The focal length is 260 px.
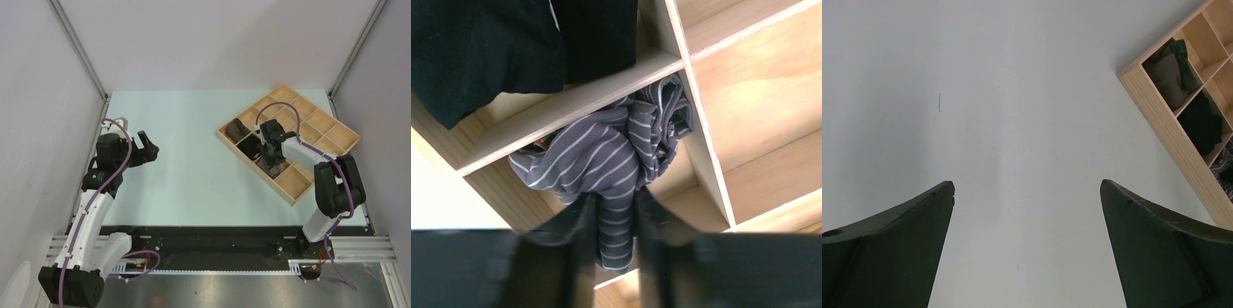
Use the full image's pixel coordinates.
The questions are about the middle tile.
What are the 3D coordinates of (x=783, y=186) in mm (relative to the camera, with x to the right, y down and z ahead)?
(107, 21, 162)

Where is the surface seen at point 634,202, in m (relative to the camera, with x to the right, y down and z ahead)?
(0.008, 0.022, 0.118)

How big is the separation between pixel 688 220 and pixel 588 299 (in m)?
0.10

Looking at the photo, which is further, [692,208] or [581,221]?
[692,208]

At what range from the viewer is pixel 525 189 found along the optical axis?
0.16 m

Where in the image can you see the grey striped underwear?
[603, 157]

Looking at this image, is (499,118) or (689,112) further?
(499,118)

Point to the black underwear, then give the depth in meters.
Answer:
[473, 43], 0.082 meters

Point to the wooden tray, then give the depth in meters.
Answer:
(570, 102), 0.120 meters

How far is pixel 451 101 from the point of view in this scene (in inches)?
3.51

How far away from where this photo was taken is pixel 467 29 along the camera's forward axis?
81 mm

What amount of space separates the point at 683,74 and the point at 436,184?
6.90 inches

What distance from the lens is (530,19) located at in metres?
0.09

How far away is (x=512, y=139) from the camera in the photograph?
0.368 feet

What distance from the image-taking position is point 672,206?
7.43 inches

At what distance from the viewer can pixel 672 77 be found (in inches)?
4.45

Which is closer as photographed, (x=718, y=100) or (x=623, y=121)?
(x=623, y=121)

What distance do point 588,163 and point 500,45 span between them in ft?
0.18

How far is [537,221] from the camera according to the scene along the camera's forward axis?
15.8 cm

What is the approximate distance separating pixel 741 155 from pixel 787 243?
168mm
